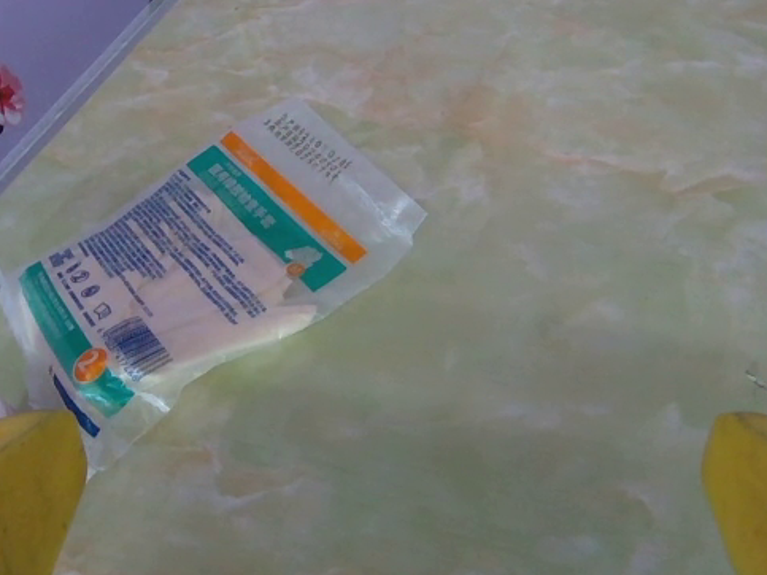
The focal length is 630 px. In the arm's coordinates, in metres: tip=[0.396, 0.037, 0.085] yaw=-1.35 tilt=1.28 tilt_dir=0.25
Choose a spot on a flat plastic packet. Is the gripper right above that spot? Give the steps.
Flat plastic packet: at (202, 267)
Spot straight below the gripper: (415, 548)
Gap right in the picture ≈ -0.067 m
Gap up in the picture ≈ 0.080 m
Picture right, in the arm's axes = (cos(yaw), sin(yaw)) = (cos(-1.35), sin(-1.35)) = (0.219, -0.976)
Picture up, in the arm's axes = (-sin(yaw), cos(yaw)) = (0.976, 0.219)
Move = gap right × picture right + gap up × picture up = -0.067 × (0.219, -0.976) + 0.080 × (0.976, 0.219) = (0.063, 0.083) m
New position = tip + move = (0.396, 0.037) + (0.063, 0.083) = (0.459, 0.120) m
Distance to move = √(0.063² + 0.083²) = 0.104 m
Lined up (within 0.02 m)? 0.104 ≥ 0.02, so no
